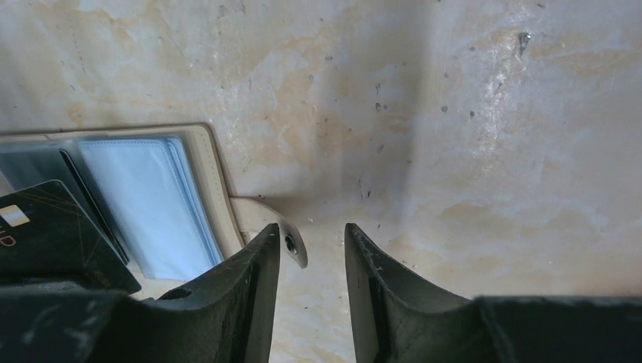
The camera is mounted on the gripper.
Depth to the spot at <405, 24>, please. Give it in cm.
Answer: Approx. 11.3 cm
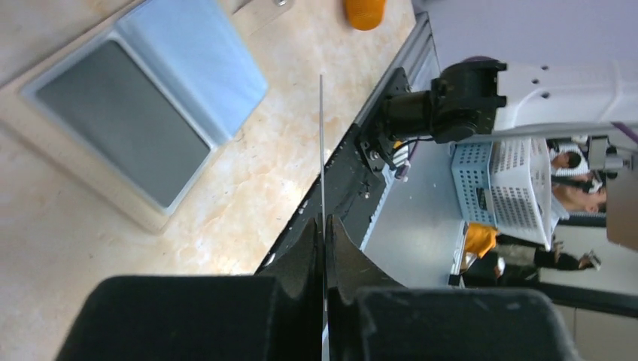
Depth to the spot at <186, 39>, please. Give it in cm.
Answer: Approx. 21.1 cm
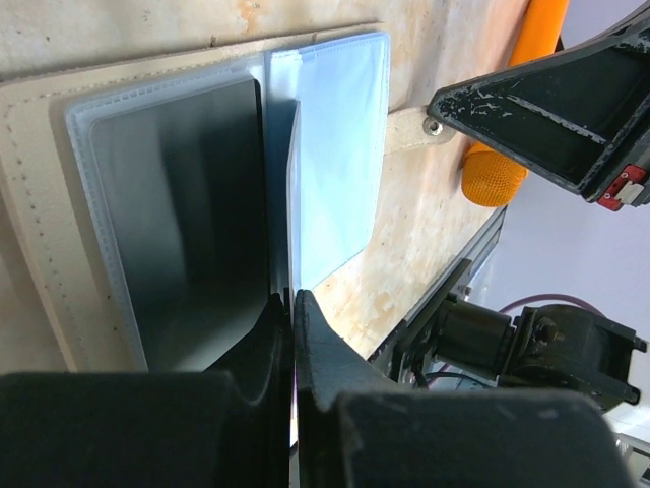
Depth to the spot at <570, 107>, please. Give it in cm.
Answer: Approx. 20.2 cm
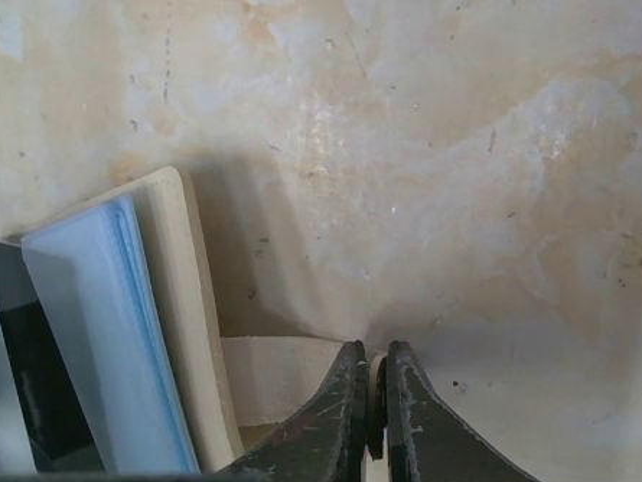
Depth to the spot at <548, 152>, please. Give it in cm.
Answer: Approx. 12.2 cm
